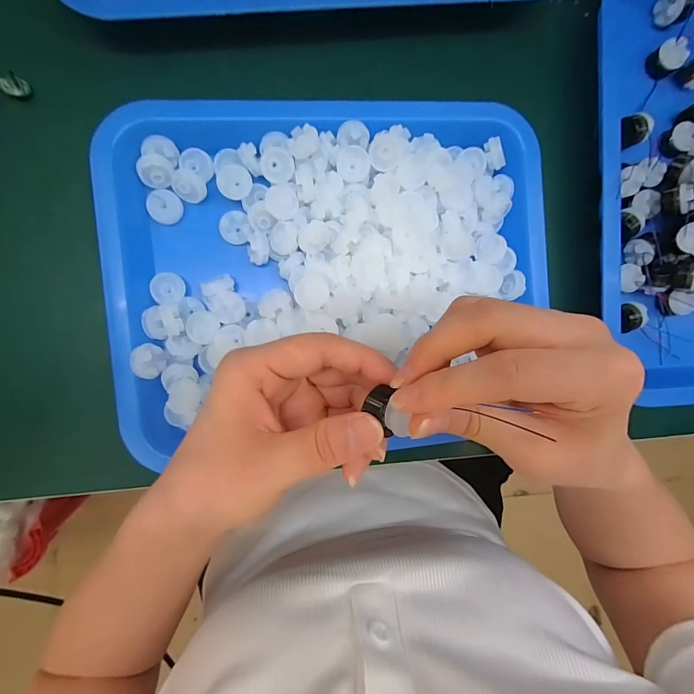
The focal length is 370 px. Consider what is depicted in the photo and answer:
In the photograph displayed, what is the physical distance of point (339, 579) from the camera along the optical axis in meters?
0.217

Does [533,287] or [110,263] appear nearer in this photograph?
[110,263]

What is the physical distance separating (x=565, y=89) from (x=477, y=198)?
17.2 centimetres

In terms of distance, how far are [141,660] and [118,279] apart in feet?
0.759

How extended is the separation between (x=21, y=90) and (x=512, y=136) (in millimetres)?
313

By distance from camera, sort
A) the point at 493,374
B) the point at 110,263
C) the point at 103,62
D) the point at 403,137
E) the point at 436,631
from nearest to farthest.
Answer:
1. the point at 493,374
2. the point at 436,631
3. the point at 110,263
4. the point at 403,137
5. the point at 103,62

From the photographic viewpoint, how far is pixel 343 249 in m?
0.224

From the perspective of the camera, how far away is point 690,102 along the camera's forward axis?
0.289m

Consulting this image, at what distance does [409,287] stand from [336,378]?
0.079 meters

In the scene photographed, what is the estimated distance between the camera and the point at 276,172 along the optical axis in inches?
9.24

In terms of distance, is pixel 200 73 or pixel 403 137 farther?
pixel 200 73

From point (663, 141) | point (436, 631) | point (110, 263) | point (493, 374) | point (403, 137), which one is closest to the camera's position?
point (493, 374)

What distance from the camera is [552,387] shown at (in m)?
0.127

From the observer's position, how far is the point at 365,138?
0.237m

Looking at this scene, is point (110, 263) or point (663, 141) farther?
point (663, 141)

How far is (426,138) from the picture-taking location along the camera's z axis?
0.247 meters

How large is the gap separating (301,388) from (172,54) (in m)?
0.531

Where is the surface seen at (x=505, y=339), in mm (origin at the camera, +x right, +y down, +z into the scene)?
(60, -3, 139)

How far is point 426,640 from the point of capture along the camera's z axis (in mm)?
185

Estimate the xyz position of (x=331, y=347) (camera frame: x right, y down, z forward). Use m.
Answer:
(-0.007, 0.000, 0.162)

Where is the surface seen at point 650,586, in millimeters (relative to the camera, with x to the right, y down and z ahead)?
(201, 159, 244)

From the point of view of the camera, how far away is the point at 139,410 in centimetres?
22.2

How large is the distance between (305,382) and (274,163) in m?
0.146
